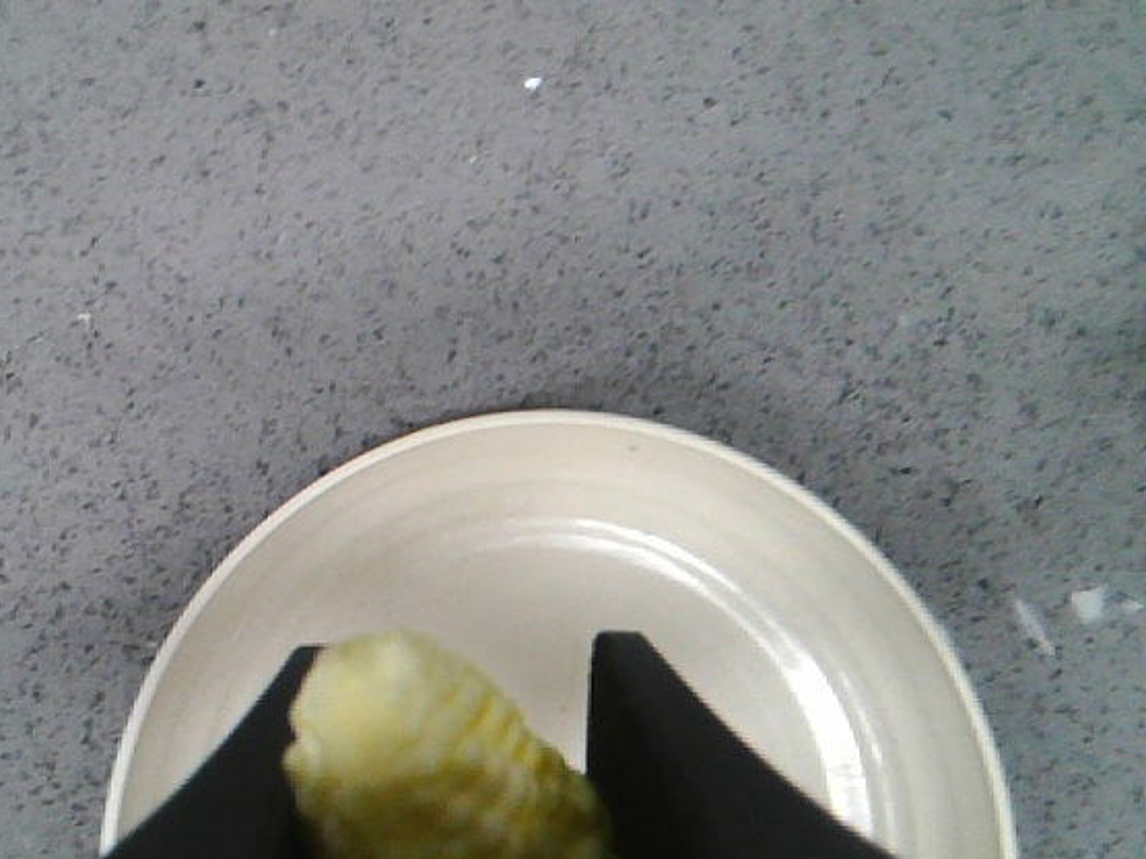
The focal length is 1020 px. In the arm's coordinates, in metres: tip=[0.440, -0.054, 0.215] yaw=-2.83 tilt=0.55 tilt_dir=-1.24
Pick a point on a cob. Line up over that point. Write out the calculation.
Cob: pixel (448, 806)
Spot straight below the gripper: (469, 701)
Gap right in the image: about -0.002 m
Gap up in the image: about -0.007 m
Image right, in the arm's axes = (cos(yaw), sin(yaw)) = (cos(-2.83), sin(-2.83)) = (-0.952, -0.307)
Image up, in the arm's axes = (-sin(yaw), cos(yaw)) = (0.307, -0.952)
Move = gap right * image right + gap up * image up = -0.002 * (-0.952, -0.307) + (-0.007) * (0.307, -0.952) = (0.000, 0.007) m
New position = tip + move = (0.440, -0.054) + (0.000, 0.007) = (0.440, -0.047) m
Distance to move = sqrt(0.000^2 + 0.007^2) = 0.007 m
Lined up to begin with (within 0.02 m)? 0.007 < 0.02, so yes
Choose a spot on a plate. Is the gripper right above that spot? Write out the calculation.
Plate: pixel (714, 559)
Spot straight below the gripper: (469, 701)
Gap right in the image: about 0.060 m
Gap up in the image: about 0.025 m
Image right, in the arm's axes = (cos(yaw), sin(yaw)) = (cos(-2.83), sin(-2.83)) = (-0.952, -0.307)
Image up, in the arm's axes = (-sin(yaw), cos(yaw)) = (0.307, -0.952)
Move = gap right * image right + gap up * image up = 0.060 * (-0.952, -0.307) + 0.025 * (0.307, -0.952) = (-0.049, -0.042) m
New position = tip + move = (0.440, -0.054) + (-0.049, -0.042) = (0.391, -0.096) m
Distance to move = sqrt((-0.049)^2 + (-0.042)^2) = 0.065 m
Lined up (within 0.02 m)? 0.065 >= 0.02, so no
